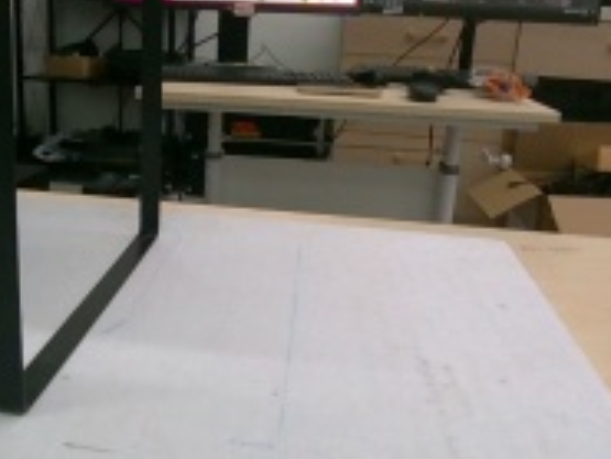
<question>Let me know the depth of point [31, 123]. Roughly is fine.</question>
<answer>336 centimeters</answer>
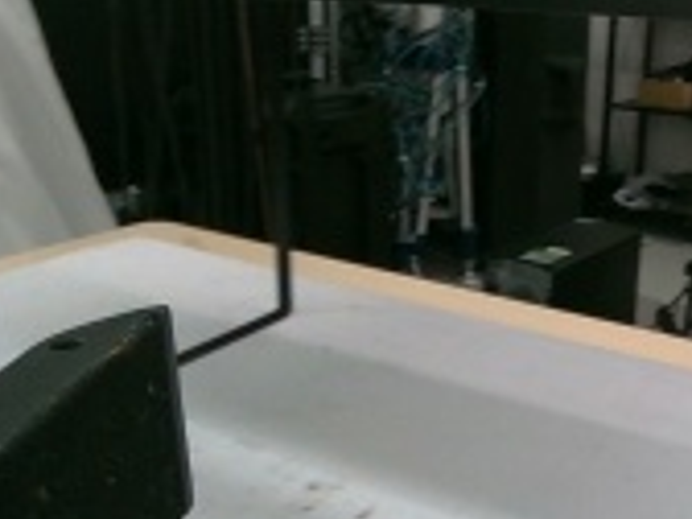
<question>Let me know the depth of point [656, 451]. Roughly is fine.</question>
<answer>40 centimeters</answer>
